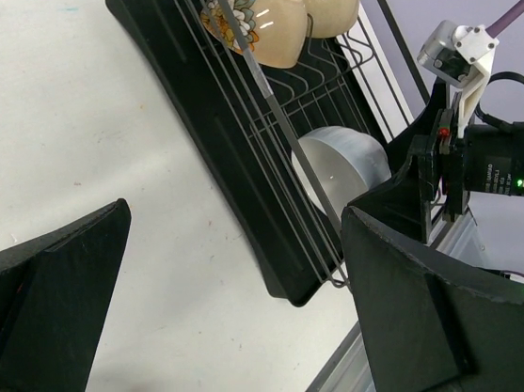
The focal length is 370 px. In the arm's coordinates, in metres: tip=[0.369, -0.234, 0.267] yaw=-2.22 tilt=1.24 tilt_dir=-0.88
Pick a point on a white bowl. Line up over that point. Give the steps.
White bowl: pixel (347, 159)
Going straight down, the gripper lands at: (93, 247)
Gap right in the picture ≈ 0.191 m
Gap up in the picture ≈ 0.086 m
Picture right, in the arm's axes = (cos(yaw), sin(yaw)) = (cos(-2.22), sin(-2.22)) = (-0.605, -0.797)
Picture up, in the arm's axes = (-sin(yaw), cos(yaw)) = (0.797, -0.605)
Move = gap right × picture right + gap up × picture up = 0.191 × (-0.605, -0.797) + 0.086 × (0.797, -0.605) = (-0.047, -0.204) m
Goal = tip + move = (0.369, -0.234) + (-0.047, -0.204) = (0.322, -0.438) m
Distance to move = √((-0.047)² + (-0.204)²) = 0.209 m
Lined up before moving (within 0.02 m)? 0.209 ≥ 0.02, so no
